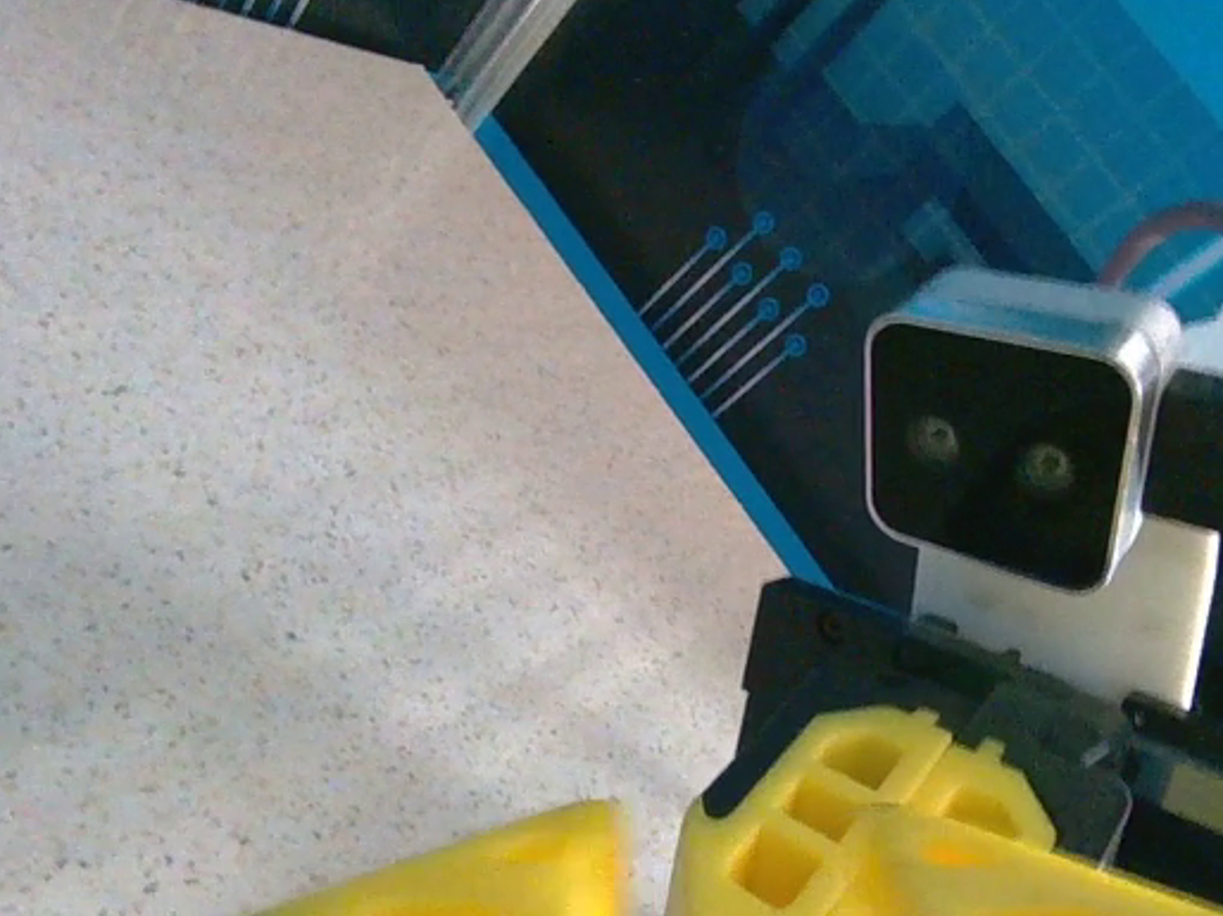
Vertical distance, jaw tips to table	0.27 meters
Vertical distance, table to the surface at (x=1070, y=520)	0.30 meters
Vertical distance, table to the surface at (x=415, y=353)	0.00 meters
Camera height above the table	0.33 meters
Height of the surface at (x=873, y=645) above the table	0.26 meters
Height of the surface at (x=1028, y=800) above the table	0.28 meters
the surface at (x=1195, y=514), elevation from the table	0.32 meters
